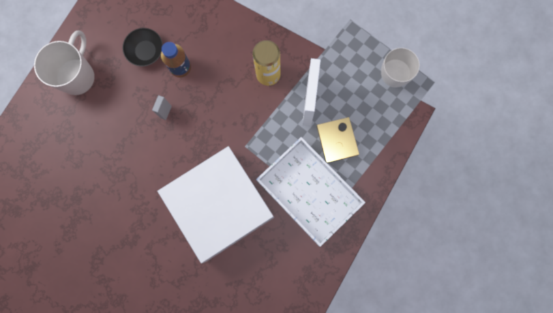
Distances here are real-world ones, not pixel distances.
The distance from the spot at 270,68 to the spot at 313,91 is 3.9 inches.
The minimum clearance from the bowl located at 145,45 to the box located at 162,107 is 3.4 inches.
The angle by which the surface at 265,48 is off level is 0°.
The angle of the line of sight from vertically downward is 9°.
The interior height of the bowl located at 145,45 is 0.9 inches.
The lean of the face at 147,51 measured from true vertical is 90°.
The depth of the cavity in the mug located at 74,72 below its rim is 3.3 inches.
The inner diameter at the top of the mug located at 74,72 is 3.6 inches.
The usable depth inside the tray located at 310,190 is 1.3 inches.
